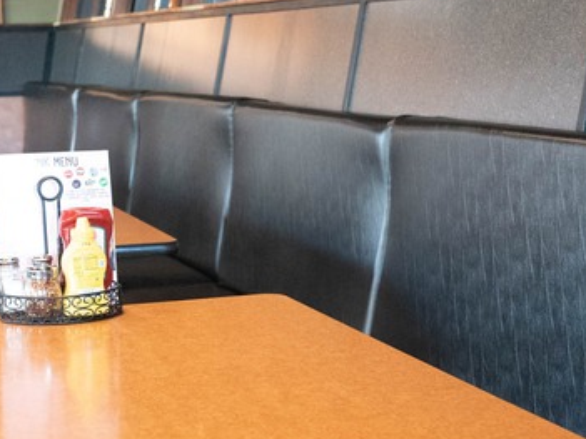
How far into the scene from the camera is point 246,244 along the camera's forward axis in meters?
3.73

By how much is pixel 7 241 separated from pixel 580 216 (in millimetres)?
1022

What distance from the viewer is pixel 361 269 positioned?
2957 mm

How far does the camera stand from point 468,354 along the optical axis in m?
2.47

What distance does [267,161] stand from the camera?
141 inches

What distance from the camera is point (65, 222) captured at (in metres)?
2.07

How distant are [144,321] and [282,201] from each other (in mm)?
1500

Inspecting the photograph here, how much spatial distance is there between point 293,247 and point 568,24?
978 mm

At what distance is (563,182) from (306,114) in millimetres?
1215

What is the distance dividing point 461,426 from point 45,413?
52 centimetres

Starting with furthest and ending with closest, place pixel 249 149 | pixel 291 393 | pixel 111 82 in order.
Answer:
pixel 111 82, pixel 249 149, pixel 291 393

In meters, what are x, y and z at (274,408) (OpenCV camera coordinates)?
(-0.02, 0.24, 1.53)

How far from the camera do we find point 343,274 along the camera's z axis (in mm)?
3053

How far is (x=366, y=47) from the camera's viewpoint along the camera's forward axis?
3.84 metres

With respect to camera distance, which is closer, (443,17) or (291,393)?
(291,393)

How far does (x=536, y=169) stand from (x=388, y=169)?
589 millimetres

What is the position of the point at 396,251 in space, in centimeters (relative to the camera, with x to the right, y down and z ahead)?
(24, 7, 279)

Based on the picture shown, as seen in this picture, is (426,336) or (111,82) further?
(111,82)

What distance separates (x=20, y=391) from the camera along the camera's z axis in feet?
5.20

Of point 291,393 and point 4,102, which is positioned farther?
point 4,102

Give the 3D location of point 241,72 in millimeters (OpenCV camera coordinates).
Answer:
(-212, -599, 4852)

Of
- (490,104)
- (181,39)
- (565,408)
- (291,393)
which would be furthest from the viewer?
(181,39)

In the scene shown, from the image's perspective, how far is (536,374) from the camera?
2.25 metres
